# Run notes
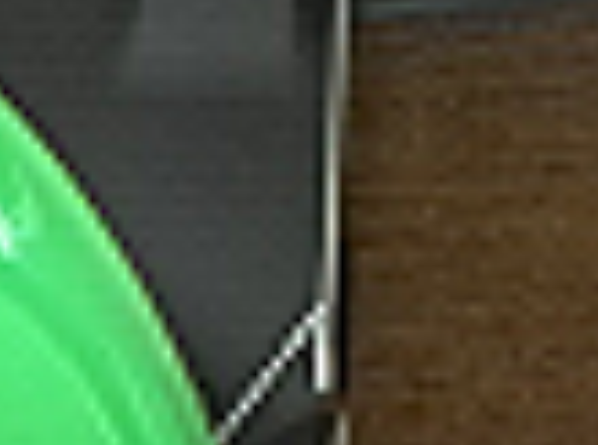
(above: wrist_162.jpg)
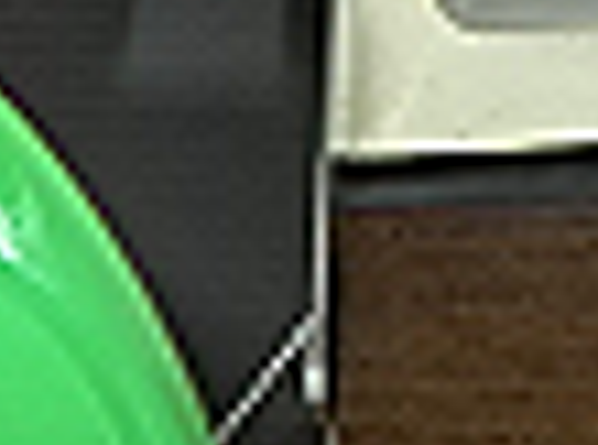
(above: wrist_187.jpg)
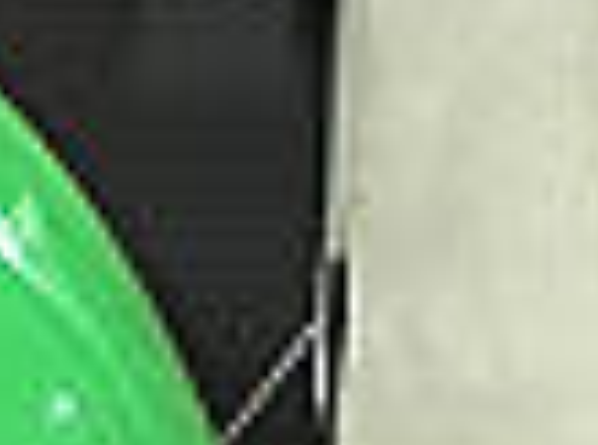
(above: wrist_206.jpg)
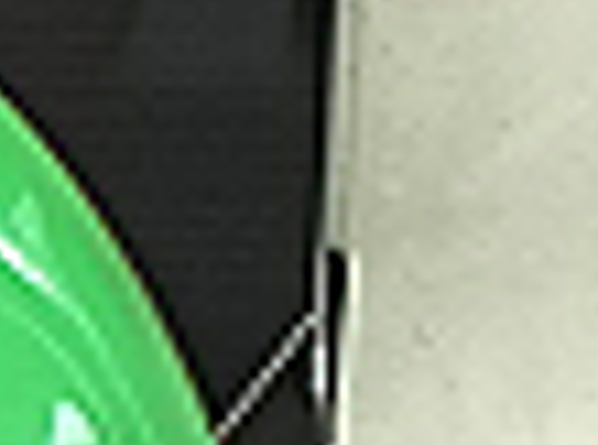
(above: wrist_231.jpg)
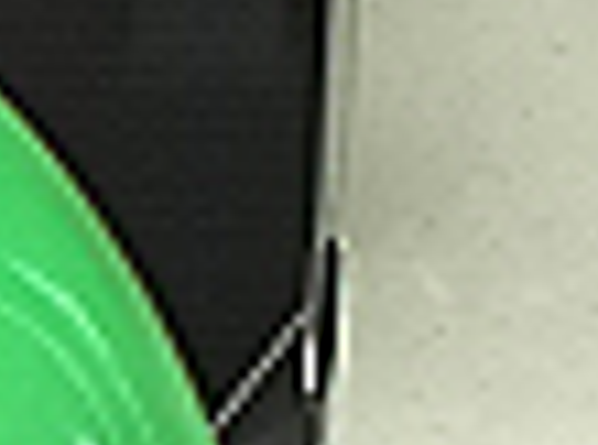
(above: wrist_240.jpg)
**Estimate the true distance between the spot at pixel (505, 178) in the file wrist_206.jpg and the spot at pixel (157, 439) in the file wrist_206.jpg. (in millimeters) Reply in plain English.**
From the spot at pixel (505, 178) in the file wrist_206.jpg to the spot at pixel (157, 439) in the file wrist_206.jpg it is 638 millimetres.

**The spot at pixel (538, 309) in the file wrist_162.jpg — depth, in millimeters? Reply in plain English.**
The camera sees the spot at pixel (538, 309) in the file wrist_162.jpg at a depth of 723 millimetres.

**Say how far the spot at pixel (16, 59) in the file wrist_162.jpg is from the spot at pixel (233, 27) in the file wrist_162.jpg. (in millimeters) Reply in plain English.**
From the spot at pixel (16, 59) in the file wrist_162.jpg to the spot at pixel (233, 27) in the file wrist_162.jpg it is 96 millimetres.

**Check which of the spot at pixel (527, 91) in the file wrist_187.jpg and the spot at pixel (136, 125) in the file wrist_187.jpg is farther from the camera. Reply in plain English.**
Of the pair the spot at pixel (527, 91) in the file wrist_187.jpg and the spot at pixel (136, 125) in the file wrist_187.jpg, the one farther out is the spot at pixel (527, 91) in the file wrist_187.jpg.

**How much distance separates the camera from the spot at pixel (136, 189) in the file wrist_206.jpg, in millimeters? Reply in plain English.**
The z-distance from the camera to the spot at pixel (136, 189) in the file wrist_206.jpg is 421 millimetres.

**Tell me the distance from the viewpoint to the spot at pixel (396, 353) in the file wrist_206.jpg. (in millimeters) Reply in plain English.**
The spot at pixel (396, 353) in the file wrist_206.jpg sits 702 millimetres from the camera.

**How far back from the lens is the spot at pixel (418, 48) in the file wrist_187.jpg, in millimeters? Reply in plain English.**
The distance between the lens and the spot at pixel (418, 48) in the file wrist_187.jpg is 716 millimetres.

